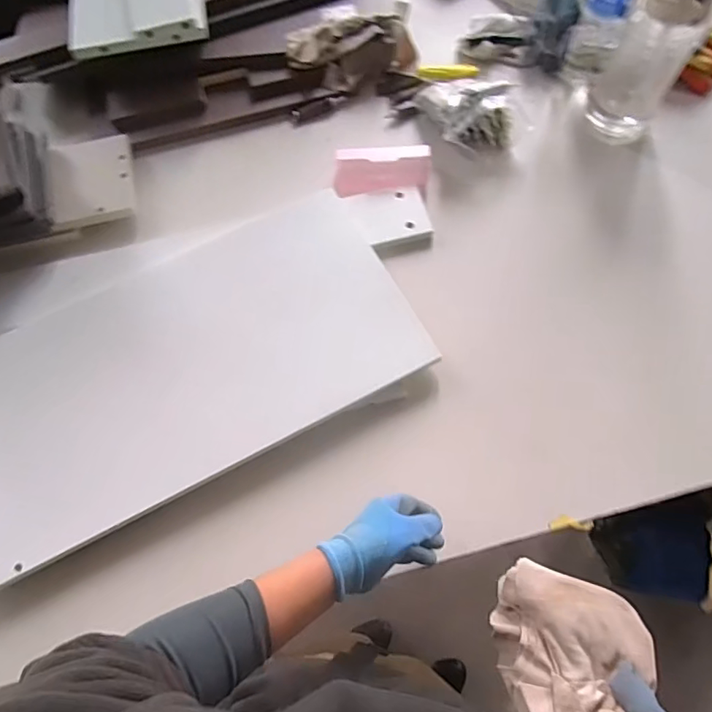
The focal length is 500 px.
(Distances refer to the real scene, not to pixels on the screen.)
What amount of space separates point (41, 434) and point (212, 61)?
0.70 metres

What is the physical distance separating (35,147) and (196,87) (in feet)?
0.95

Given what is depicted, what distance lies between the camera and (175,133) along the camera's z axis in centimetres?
88.2

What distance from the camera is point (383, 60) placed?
91.5 centimetres

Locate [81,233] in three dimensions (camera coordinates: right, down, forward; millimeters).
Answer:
(-452, -201, 821)

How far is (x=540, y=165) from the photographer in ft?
2.79

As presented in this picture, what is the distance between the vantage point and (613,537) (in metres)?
1.05

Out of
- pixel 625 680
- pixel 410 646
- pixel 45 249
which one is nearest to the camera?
pixel 625 680

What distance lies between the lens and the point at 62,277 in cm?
74.9

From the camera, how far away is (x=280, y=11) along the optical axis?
0.93 meters

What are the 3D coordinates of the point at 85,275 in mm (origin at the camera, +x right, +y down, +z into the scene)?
(-407, -120, 750)

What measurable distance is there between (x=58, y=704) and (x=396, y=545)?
30.5 centimetres

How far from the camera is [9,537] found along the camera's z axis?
2.101ft

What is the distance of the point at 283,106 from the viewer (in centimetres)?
89.9

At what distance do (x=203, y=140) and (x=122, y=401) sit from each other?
18.83 inches

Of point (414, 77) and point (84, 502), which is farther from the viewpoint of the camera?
point (414, 77)

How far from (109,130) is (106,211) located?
0.580ft

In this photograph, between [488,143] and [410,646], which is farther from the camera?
[410,646]

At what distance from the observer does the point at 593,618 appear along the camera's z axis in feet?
1.49

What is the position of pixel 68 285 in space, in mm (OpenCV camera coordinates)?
(-429, -105, 741)

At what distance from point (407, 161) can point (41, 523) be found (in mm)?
747

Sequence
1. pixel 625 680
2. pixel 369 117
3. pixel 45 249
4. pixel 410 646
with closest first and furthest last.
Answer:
pixel 625 680 < pixel 45 249 < pixel 369 117 < pixel 410 646

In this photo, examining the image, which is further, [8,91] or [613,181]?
[8,91]
